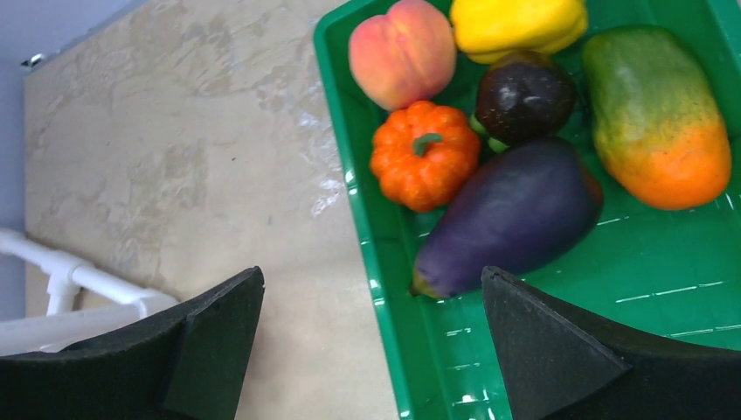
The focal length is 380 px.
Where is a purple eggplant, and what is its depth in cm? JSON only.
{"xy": [523, 212], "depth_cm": 22.1}
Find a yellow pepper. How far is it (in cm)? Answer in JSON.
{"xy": [500, 26], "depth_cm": 25.3}
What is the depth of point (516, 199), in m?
0.222
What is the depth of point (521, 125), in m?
0.248
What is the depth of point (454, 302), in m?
0.303
